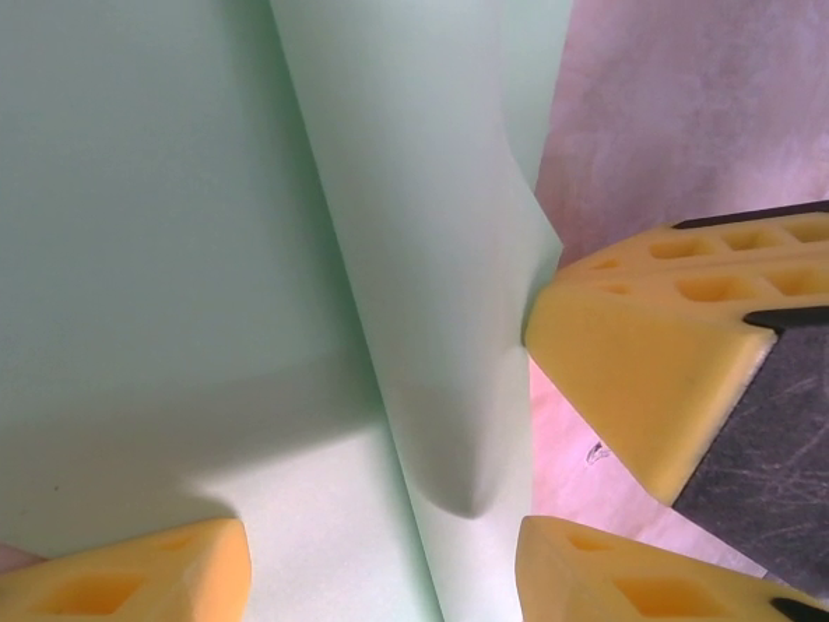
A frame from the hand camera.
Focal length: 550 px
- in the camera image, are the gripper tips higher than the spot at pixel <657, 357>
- no
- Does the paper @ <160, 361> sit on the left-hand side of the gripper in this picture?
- yes
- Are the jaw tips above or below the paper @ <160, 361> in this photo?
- below
